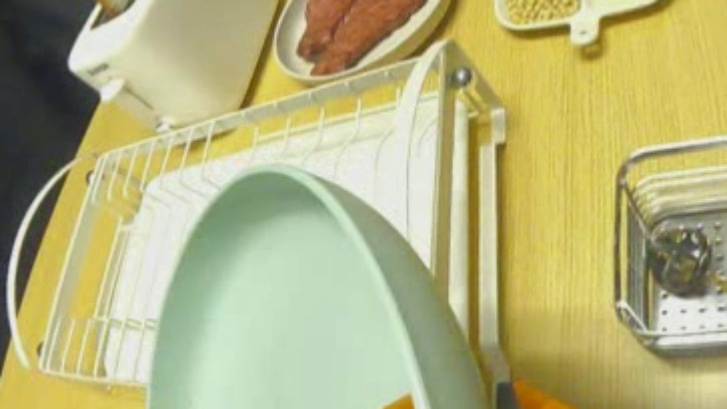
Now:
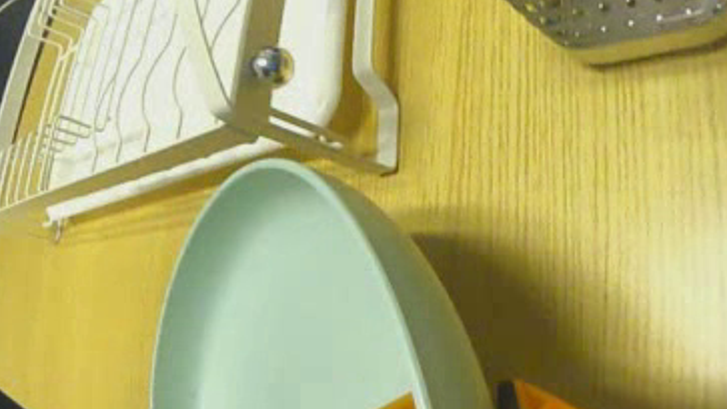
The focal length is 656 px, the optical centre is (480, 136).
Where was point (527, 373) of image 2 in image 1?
out of view
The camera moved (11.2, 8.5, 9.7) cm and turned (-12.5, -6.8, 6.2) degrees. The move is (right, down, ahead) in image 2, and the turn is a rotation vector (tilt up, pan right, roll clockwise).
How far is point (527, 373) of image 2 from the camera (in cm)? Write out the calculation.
In image 1: out of view, so can't triangulate
Depth by eye ≈ 22.8 cm
